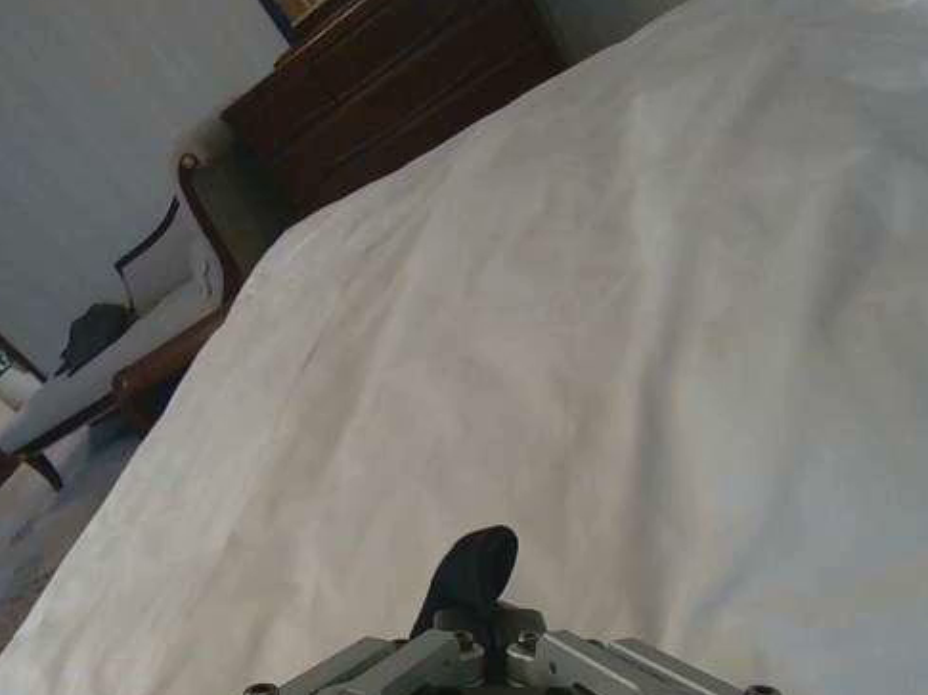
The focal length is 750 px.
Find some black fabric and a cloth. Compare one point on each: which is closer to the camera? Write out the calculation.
Black fabric: at (106, 320), depth ~ 367.8 cm
Cloth: at (710, 320), depth ~ 44.5 cm
Comparison: 44.5 < 367.8
Closer: cloth
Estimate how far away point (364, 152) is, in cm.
277.7
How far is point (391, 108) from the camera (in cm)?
266.9
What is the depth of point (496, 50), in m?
2.518
